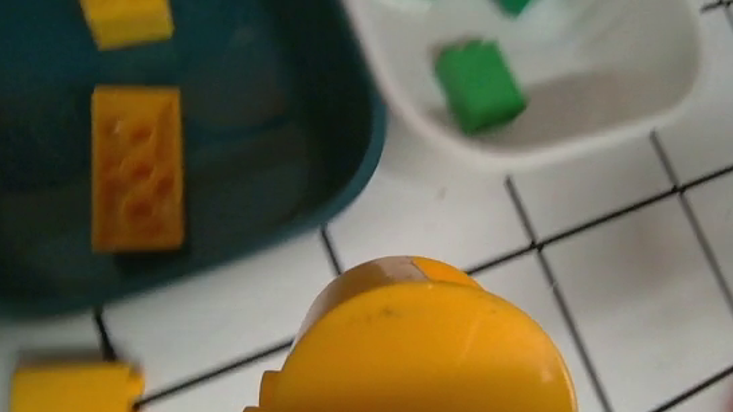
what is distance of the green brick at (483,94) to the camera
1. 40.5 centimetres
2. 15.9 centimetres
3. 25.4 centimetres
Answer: 3
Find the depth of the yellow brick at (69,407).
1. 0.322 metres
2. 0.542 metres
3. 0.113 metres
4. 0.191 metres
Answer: 4
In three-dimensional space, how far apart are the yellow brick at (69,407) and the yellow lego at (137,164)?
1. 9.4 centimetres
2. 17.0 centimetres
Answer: 1
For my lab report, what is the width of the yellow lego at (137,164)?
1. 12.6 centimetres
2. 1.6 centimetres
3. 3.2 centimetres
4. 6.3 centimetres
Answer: 3
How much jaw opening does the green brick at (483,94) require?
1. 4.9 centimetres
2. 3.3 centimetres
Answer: 2
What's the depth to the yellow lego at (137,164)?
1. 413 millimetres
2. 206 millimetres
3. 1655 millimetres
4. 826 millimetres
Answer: 2
